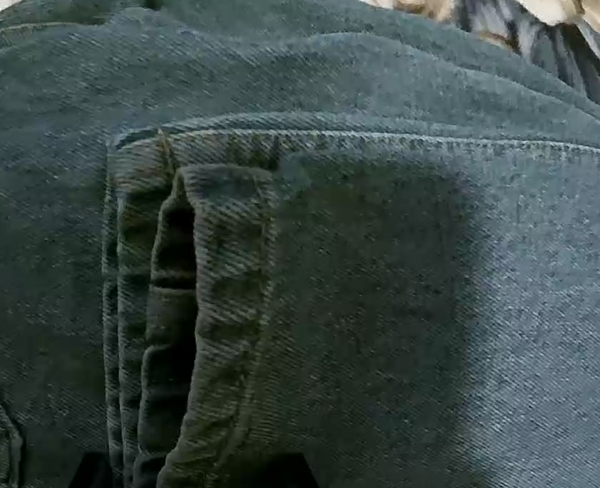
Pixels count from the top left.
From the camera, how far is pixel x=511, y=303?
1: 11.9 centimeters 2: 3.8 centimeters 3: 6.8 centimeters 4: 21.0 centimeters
1
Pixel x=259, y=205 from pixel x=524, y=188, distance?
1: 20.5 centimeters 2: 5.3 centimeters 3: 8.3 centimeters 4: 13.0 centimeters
3
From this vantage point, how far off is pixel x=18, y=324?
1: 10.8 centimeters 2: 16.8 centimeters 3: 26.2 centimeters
1
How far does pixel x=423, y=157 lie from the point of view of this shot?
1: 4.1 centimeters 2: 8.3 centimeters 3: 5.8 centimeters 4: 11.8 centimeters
4
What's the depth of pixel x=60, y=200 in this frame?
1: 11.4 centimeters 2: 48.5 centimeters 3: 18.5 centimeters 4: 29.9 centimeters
1
